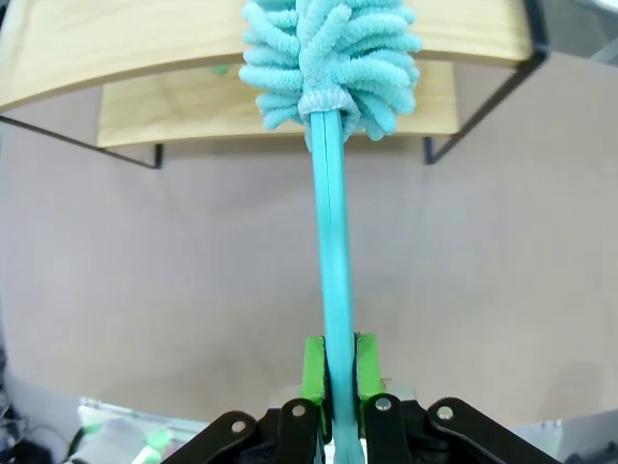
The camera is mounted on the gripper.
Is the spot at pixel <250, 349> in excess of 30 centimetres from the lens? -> Yep.
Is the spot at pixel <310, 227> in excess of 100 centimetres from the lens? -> Nope.
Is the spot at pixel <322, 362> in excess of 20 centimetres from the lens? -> Nope.
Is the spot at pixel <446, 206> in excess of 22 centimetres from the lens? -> Yep.
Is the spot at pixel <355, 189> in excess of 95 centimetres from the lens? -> Nope.
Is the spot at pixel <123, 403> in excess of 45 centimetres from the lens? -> Yep.
